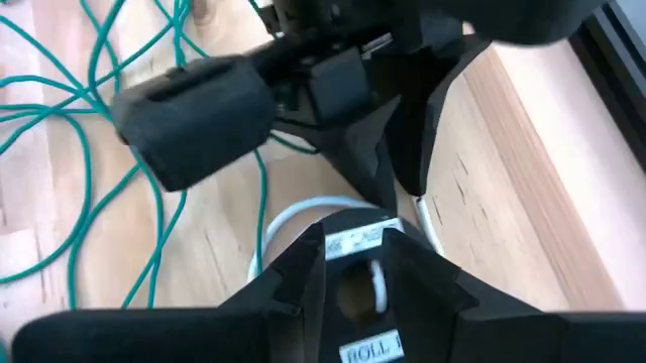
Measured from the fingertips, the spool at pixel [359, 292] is 0.03 metres away.
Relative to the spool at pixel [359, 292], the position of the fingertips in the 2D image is higher.
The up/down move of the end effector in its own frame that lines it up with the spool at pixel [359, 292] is 0.03 metres down.
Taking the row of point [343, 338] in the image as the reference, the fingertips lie above it.
